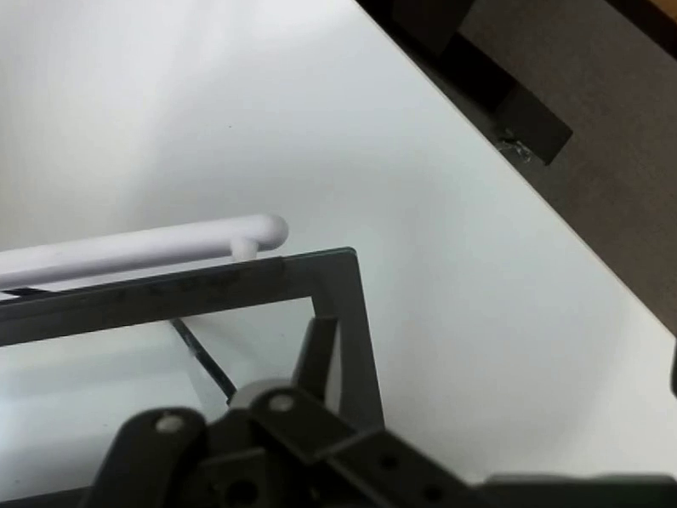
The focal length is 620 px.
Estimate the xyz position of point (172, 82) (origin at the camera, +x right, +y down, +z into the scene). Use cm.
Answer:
(-10.9, -11.3, 42.7)

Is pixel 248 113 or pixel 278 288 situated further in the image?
pixel 248 113

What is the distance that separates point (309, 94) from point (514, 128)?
748mm

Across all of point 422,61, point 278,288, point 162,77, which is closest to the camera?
point 278,288

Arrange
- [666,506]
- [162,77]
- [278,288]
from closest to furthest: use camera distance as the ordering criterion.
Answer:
[666,506], [278,288], [162,77]

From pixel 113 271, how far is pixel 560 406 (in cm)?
31.3

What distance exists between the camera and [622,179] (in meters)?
1.16

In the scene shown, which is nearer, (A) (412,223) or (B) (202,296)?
(B) (202,296)

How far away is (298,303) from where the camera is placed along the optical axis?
0.42 meters

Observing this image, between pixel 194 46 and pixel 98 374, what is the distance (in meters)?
0.23

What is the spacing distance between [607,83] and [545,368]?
0.89m

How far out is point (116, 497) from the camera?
0.301 feet

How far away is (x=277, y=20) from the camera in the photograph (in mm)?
422

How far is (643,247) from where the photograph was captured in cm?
117.4

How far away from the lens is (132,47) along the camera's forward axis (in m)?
0.42

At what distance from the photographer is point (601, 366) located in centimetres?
43.6

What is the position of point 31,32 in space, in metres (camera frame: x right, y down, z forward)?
(-0.197, -0.143, 0.426)

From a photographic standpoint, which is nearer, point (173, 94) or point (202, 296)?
point (202, 296)

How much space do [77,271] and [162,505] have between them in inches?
11.57

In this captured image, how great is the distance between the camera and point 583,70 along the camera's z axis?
45.19 inches

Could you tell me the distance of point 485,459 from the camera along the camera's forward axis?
0.45m

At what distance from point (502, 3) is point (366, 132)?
2.806ft

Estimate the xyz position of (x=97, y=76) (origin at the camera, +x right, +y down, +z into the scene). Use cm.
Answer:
(-15.7, -11.6, 42.8)
